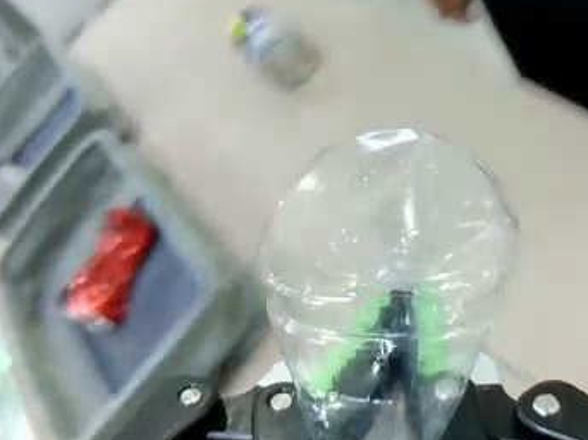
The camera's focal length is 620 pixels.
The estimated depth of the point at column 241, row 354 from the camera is 516 millimetres.
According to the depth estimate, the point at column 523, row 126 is 475 millimetres from the camera.
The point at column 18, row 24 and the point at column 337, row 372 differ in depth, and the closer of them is the point at column 337, row 372.
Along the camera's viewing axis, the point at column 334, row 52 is 637 millimetres out.
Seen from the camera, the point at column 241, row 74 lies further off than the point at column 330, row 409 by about 604 millimetres.
